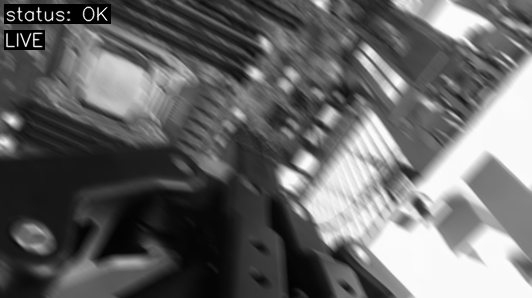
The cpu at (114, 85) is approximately 1.7 inches in width.
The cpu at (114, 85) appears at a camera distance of 12.7 inches.
